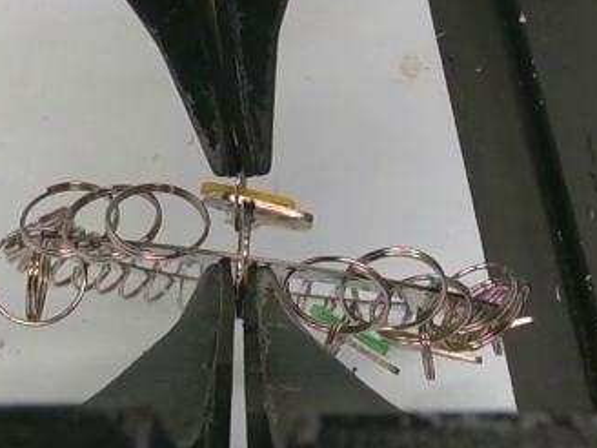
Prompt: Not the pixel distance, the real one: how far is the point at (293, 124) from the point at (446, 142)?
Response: 78 mm.

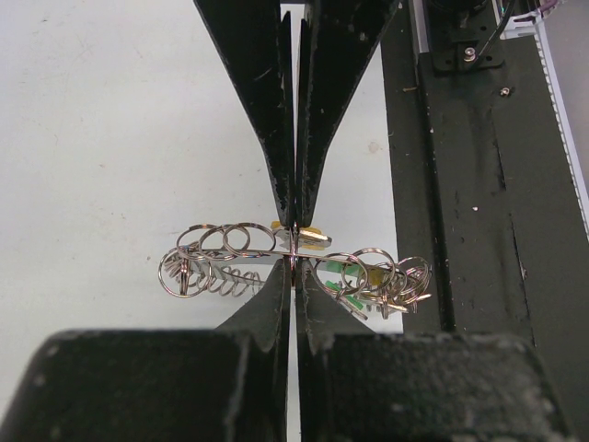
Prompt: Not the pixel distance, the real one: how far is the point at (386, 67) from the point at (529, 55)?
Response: 145 mm.

